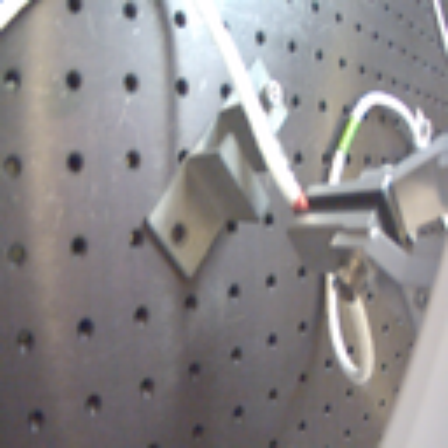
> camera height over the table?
The lens's height over the table is 14.0 cm.
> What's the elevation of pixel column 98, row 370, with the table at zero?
Pixel column 98, row 370 is 0.0 cm above the table.
